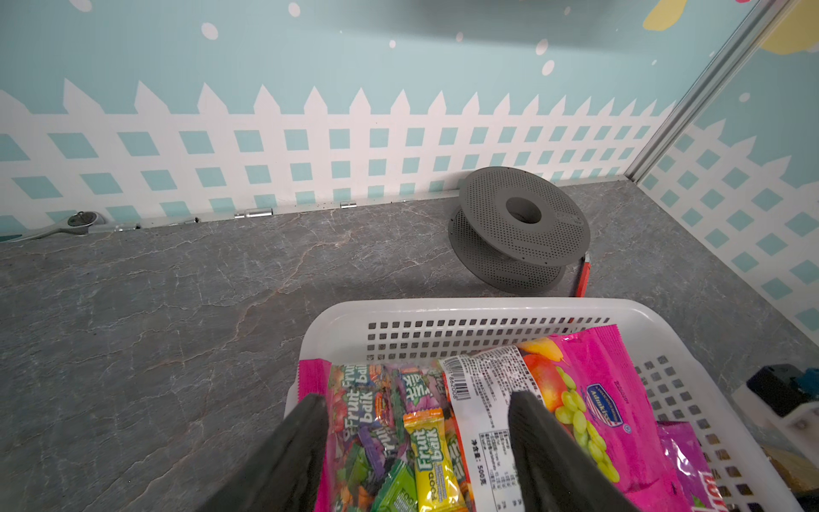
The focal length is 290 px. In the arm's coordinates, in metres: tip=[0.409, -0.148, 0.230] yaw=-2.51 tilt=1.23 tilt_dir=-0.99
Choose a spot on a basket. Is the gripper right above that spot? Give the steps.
Basket: pixel (402, 329)
Going straight down, the gripper lands at: (390, 463)
Offset right in the picture ≈ 0.008 m
Offset up in the picture ≈ 0.099 m
Picture right, in the arm's axes = (cos(yaw), sin(yaw)) = (cos(-2.51), sin(-2.51)) = (-0.807, -0.590)
Picture up, in the arm's axes = (-sin(yaw), cos(yaw)) = (0.590, -0.807)
Move = offset right × picture right + offset up × picture up = 0.008 × (-0.807, -0.590) + 0.099 × (0.590, -0.807) = (0.052, -0.085) m
Target = tip + move = (0.409, -0.148) + (0.052, -0.085) = (0.461, -0.233) m
Distance to move = √(0.052² + (-0.085)²) = 0.100 m
Lined up (within 0.02 m)? 0.100 ≥ 0.02, so no
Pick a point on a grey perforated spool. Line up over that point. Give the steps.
Grey perforated spool: pixel (521, 278)
Going straight down, the gripper lands at: (390, 463)
Offset right in the picture ≈ 0.194 m
Offset up in the picture ≈ 0.235 m
Picture right, in the arm's axes = (cos(yaw), sin(yaw)) = (cos(-2.51), sin(-2.51)) = (-0.807, -0.590)
Picture up, in the arm's axes = (-sin(yaw), cos(yaw)) = (0.590, -0.807)
Move = offset right × picture right + offset up × picture up = 0.194 × (-0.807, -0.590) + 0.235 × (0.590, -0.807) = (-0.018, -0.304) m
Target = tip + move = (0.409, -0.148) + (-0.018, -0.304) = (0.391, -0.452) m
Distance to move = √((-0.018)² + (-0.304)²) = 0.305 m
Lined up already (within 0.02 m)? 0.305 ≥ 0.02, so no
